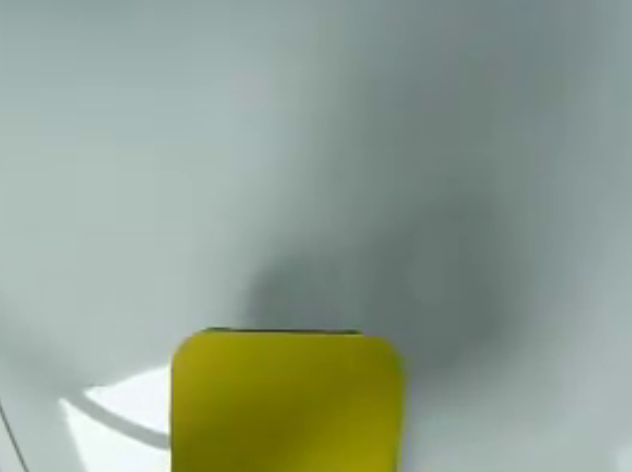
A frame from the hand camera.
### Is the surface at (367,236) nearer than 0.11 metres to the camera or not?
nope

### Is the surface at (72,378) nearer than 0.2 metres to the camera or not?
yep

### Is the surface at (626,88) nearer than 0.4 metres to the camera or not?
yep

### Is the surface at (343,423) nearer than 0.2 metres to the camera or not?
yep

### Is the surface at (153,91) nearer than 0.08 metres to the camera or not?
nope

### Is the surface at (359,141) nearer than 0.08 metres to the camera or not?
nope

